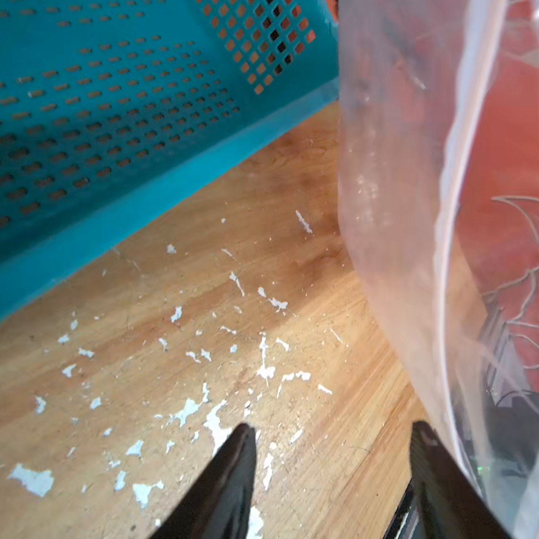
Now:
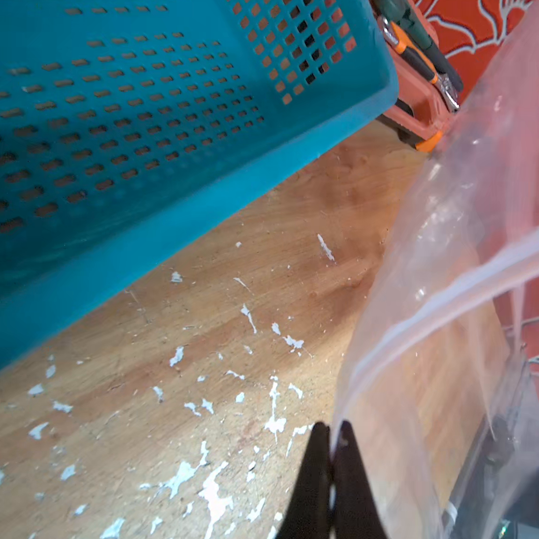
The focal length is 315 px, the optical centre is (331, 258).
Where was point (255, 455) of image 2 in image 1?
[250, 396]
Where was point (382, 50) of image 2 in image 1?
[338, 41]
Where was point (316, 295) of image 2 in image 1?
[296, 263]
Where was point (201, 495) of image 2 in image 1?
[206, 426]
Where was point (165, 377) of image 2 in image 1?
[168, 331]
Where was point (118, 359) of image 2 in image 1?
[127, 316]
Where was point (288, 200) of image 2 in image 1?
[266, 181]
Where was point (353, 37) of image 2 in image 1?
[313, 30]
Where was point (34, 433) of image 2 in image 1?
[66, 372]
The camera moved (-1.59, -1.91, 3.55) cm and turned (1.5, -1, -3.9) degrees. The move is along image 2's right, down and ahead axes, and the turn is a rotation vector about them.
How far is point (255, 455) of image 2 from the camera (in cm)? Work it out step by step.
Same point in image 1: (250, 396)
Lens distortion: small, but non-square pixels can throw off triangulation
Depth by eye ≈ 20.7 cm
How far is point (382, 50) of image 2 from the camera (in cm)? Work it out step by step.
Same point in image 1: (338, 41)
Lens distortion: small, but non-square pixels can throw off triangulation
Depth by eye ≈ 23.6 cm
